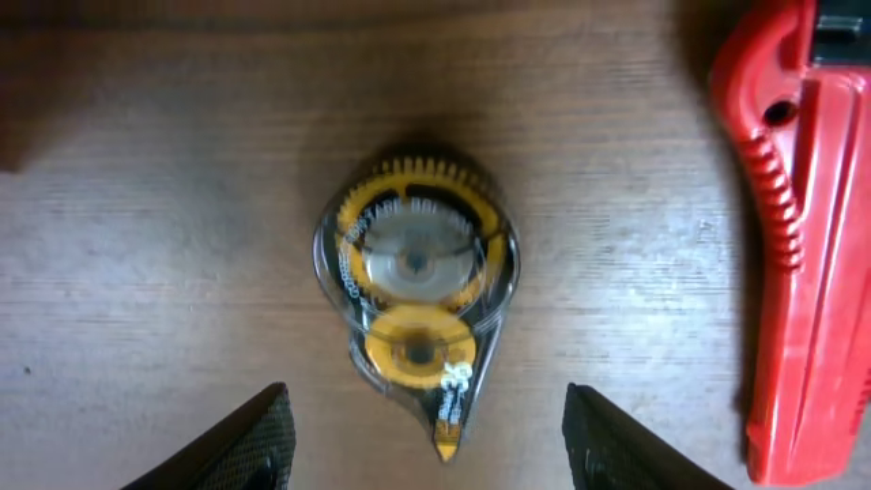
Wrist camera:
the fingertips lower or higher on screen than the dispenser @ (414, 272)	lower
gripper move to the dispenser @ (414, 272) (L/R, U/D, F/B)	0.004 m to the left, then 0.022 m up, then 0.019 m forward
